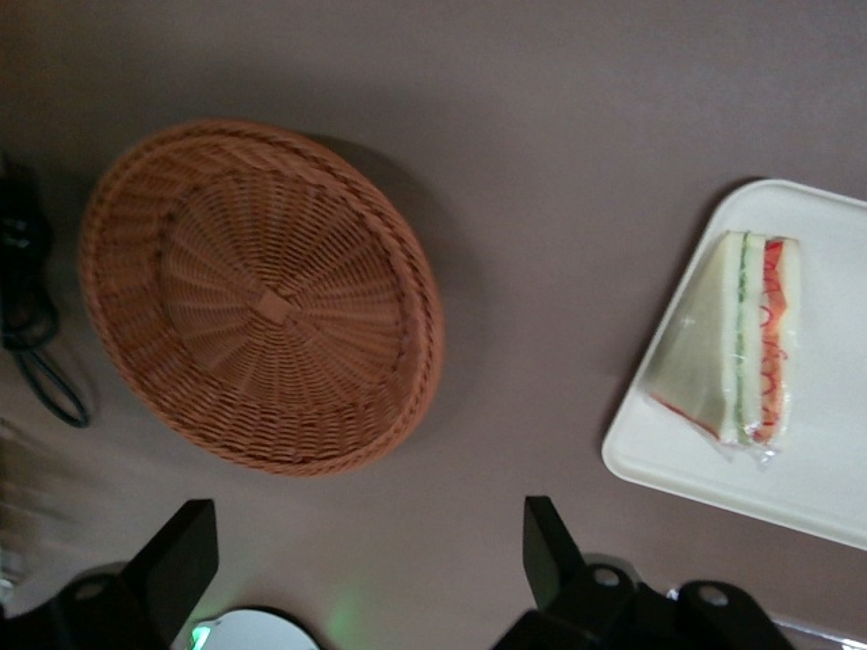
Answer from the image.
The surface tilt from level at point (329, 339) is 3°.
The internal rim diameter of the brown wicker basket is 274 mm.
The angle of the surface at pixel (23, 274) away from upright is 11°.
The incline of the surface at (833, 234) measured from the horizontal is 1°.
